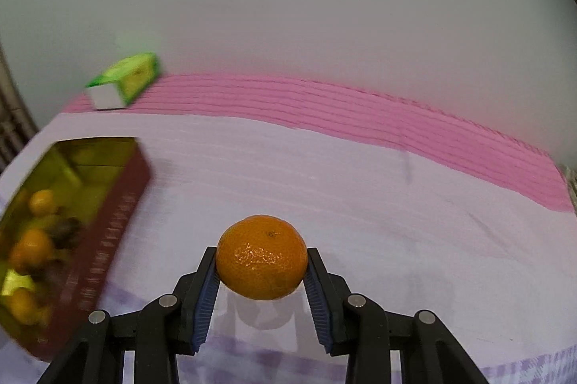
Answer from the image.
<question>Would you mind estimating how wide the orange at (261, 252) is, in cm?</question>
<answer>3.9 centimeters</answer>
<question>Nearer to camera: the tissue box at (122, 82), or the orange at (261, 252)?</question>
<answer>the orange</answer>
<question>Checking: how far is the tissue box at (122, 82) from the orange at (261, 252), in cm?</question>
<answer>40.7 centimeters</answer>
